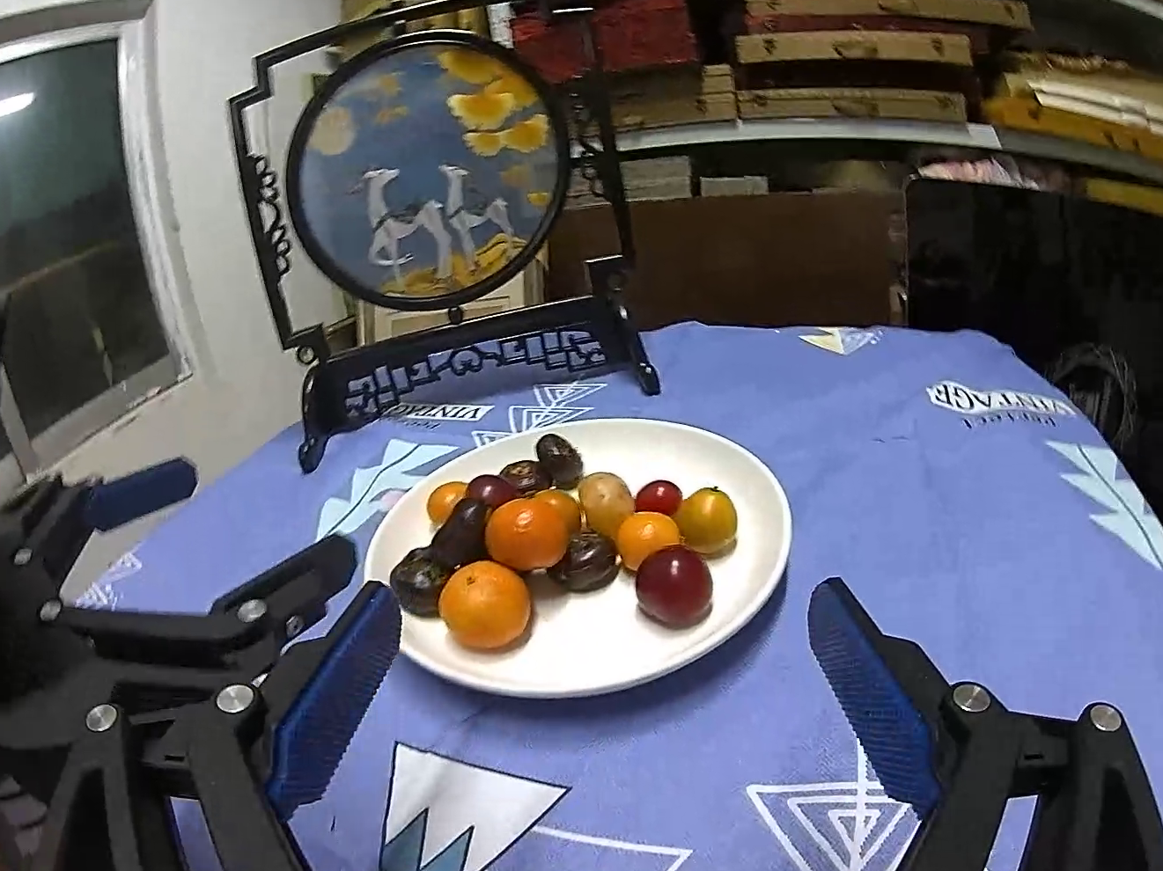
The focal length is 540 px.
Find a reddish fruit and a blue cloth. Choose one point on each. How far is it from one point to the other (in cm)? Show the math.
Reddish fruit: at (673, 577), depth ≈ 25.5 cm
Blue cloth: at (717, 828), depth ≈ 16.9 cm
Difference across the image ≈ 8.7 cm
Depth difference = 25.5 - 16.9 = 8.6 cm
Total distance = √(difference across the image² + depth difference²) = √(8.7² + 8.6²) = 12.2 cm
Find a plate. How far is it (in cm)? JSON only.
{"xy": [591, 641], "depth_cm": 26.5}
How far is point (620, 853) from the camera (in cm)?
16.6
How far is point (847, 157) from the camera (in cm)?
104.5
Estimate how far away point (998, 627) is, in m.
0.21
